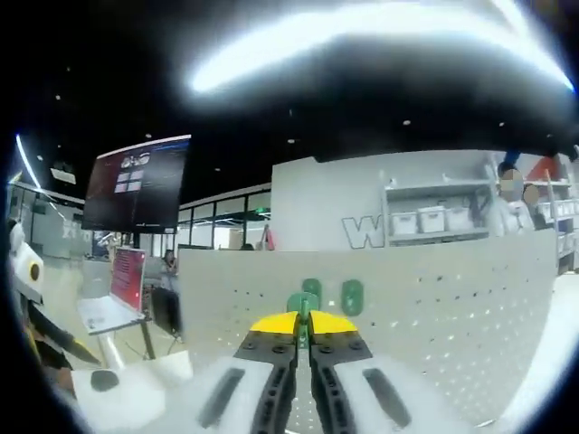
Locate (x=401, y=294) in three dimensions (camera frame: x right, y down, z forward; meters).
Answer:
(0.112, 0.081, 0.183)

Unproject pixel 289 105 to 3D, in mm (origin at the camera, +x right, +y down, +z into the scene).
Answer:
(-127, -1366, 1936)

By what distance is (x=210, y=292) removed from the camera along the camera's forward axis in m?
0.301

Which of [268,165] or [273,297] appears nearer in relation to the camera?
[273,297]

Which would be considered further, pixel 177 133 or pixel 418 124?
pixel 177 133

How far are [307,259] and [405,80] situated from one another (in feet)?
7.161

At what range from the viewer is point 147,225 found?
0.480m

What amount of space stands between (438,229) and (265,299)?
6.804ft

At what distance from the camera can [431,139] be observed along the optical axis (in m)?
2.156

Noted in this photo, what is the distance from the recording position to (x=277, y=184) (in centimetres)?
319.5

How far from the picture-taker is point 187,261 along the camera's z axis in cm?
34.2

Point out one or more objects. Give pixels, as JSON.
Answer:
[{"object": "green hook", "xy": [302, 306]}]

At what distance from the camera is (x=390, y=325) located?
0.592 feet

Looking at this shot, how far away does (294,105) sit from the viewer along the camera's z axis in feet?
6.343

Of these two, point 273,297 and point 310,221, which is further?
point 310,221

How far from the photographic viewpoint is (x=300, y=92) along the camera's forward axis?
1747 millimetres

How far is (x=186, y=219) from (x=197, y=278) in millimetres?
5619

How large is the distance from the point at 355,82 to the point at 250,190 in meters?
3.043
